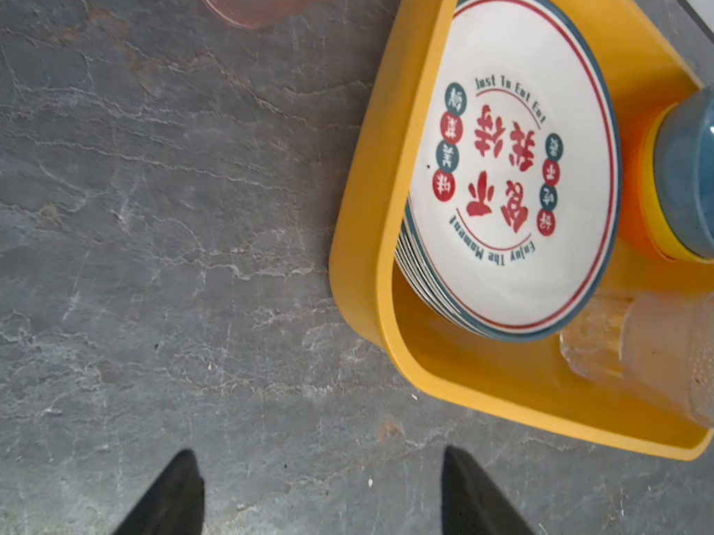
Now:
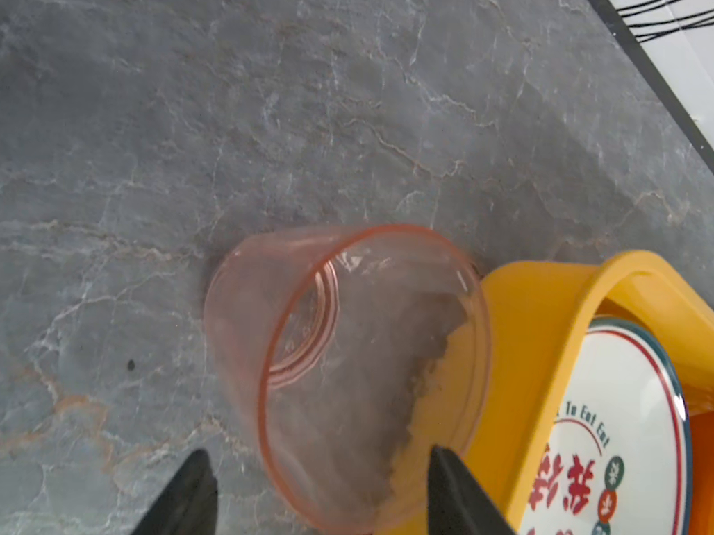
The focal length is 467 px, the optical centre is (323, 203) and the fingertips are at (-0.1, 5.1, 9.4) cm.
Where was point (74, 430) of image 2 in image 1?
[104, 35]
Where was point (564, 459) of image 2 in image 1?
[505, 123]
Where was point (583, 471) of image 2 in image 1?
[524, 137]
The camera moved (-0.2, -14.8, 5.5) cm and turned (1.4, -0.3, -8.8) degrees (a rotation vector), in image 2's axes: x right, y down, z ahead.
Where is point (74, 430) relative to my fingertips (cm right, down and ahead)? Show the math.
Match in image 1: (104, 35)
Lens distortion: small
With the camera's turn undone = (104, 35) rotated by (-1.4, 0.3, 8.8) degrees = (136, 17)
Parallax in y = 17 - 430 = -413 px
Pixels from centre = 17 - 203 = -186 px
Depth = (focal length * move down - pixels from centre * move ahead) / parallax = (467 * (-14.8) - (-186) * 5.5) / (-413) = (-6911.6 - (-1023)) / (-413) = -5888.6 / (-413) = 14.3 cm
Right of the camera: about -7.6 cm
Down from the camera: about 6.5 cm
Offset = (right, down, depth) - fingertips = (-7.6, 6.5, 14.3) - (-0.1, 5.1, 9.4) = (-7.5, 1.4, 4.9) cm
Between the fingers? no
